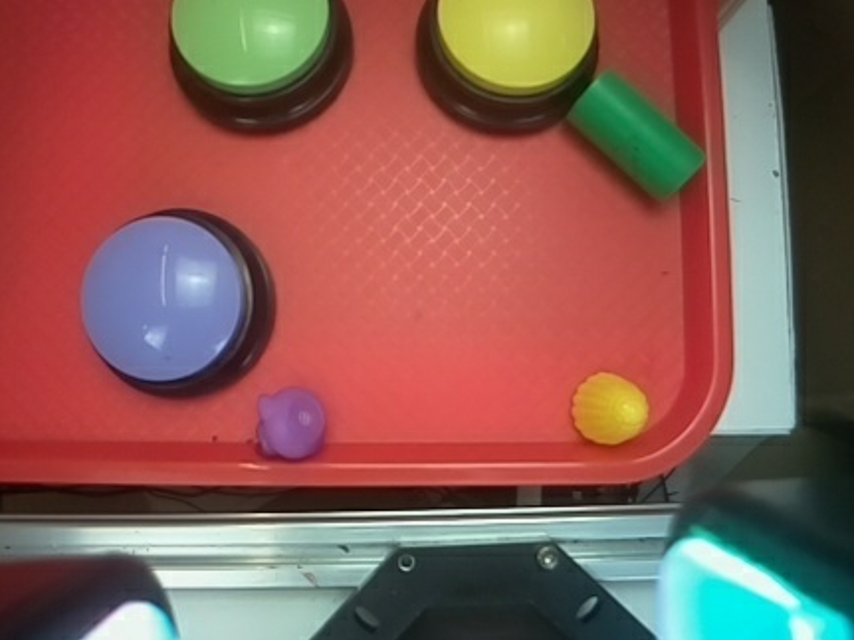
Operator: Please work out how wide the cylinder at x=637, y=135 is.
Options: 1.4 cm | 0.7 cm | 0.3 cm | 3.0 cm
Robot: 3.0 cm
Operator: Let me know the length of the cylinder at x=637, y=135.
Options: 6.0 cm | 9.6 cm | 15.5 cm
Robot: 6.0 cm
